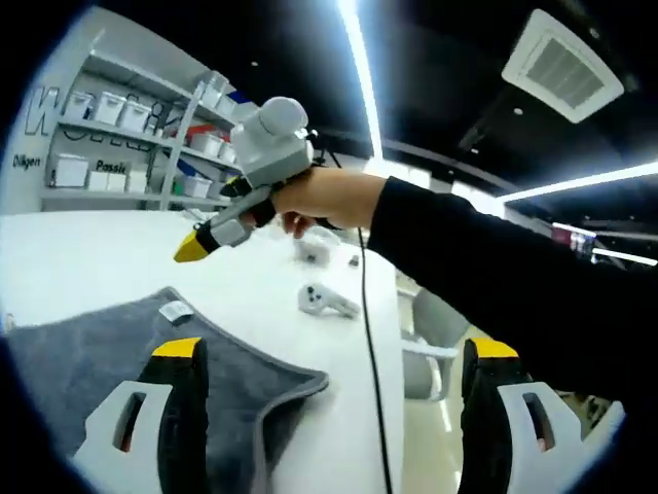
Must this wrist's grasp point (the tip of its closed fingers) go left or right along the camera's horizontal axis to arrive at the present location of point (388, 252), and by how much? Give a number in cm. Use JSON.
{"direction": "right", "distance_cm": 5.4}

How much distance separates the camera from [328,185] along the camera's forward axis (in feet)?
0.679

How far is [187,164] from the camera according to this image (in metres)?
2.404

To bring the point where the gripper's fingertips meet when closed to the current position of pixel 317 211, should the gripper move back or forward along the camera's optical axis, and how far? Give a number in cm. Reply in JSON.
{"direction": "forward", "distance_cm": 9.8}

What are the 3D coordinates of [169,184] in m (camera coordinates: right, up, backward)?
(-1.710, 0.643, -1.734)

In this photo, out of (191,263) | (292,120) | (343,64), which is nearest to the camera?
(292,120)

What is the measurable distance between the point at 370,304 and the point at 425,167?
17.484 feet

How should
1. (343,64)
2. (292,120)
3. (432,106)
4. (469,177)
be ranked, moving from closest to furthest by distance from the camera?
(292,120) → (343,64) → (432,106) → (469,177)

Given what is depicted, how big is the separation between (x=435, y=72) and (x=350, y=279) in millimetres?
2649

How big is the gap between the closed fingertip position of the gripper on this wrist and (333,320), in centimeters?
31.0

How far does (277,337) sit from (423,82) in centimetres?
309.1

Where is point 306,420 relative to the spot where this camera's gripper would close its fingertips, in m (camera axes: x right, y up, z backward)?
(-0.025, -0.130, -0.048)

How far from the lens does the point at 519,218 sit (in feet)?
13.789

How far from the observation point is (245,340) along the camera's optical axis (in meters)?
0.278

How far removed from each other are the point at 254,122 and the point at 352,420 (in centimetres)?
32.9

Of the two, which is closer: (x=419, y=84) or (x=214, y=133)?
(x=419, y=84)

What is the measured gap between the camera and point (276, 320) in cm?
36.1

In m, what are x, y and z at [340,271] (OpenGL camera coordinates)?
(0.029, -0.093, -0.821)

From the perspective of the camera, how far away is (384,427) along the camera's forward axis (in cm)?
17.5

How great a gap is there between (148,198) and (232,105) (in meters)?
1.609

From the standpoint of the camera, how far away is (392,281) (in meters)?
0.869

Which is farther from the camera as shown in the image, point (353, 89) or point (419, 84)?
point (353, 89)

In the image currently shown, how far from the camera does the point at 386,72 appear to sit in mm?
2093

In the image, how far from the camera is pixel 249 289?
446 mm

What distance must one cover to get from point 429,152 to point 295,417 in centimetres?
493.7

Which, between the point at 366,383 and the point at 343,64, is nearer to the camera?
the point at 366,383

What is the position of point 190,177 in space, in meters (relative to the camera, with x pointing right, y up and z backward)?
(-1.806, 0.874, -2.239)
